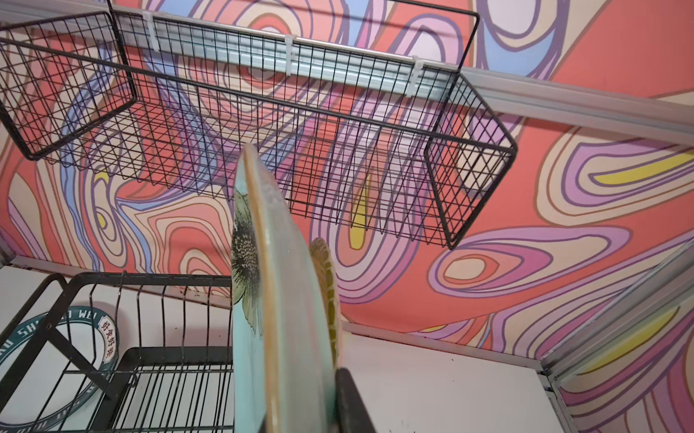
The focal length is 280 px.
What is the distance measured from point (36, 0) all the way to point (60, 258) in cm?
49.9

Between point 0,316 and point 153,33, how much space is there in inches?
22.56

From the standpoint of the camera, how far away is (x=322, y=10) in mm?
313

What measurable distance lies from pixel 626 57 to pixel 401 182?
0.826ft

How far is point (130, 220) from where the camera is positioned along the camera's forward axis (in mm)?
475

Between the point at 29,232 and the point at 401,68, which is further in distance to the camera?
the point at 29,232

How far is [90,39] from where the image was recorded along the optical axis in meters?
0.32

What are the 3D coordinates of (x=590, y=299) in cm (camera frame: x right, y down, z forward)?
(41.0, 13.4, 53.3)

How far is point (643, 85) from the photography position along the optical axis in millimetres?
350

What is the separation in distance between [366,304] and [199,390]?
32.8cm

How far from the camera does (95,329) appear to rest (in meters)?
0.44

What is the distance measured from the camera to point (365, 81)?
30.5 centimetres

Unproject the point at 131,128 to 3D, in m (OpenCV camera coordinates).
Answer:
(-0.320, -0.123, 0.380)

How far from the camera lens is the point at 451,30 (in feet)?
1.07

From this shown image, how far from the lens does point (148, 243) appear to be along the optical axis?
50.3 cm

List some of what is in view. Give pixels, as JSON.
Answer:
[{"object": "yellow plate", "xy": [327, 279]}, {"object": "green plate", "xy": [287, 322]}]

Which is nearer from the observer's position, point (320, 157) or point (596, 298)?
point (320, 157)

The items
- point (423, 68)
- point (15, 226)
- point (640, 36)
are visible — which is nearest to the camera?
point (423, 68)
